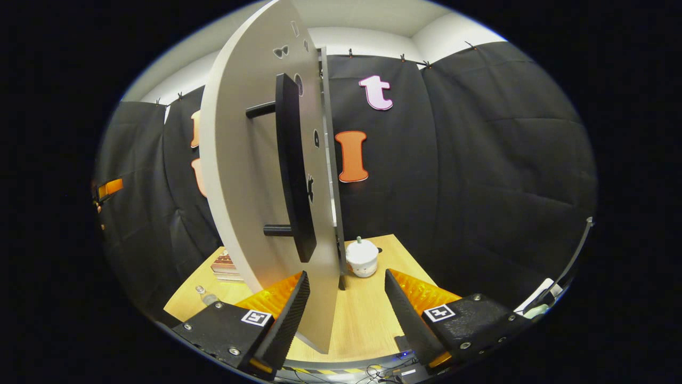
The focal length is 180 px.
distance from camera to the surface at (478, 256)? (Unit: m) About 0.236 meters.
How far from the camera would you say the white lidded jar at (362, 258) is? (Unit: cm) About 21.3 centimeters.
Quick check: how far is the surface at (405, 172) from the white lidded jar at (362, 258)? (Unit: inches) About 8.9 inches.
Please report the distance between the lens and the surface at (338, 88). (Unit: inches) About 11.3 inches.
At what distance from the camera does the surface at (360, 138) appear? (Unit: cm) About 31.6 centimeters.
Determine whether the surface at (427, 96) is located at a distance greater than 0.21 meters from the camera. Yep.
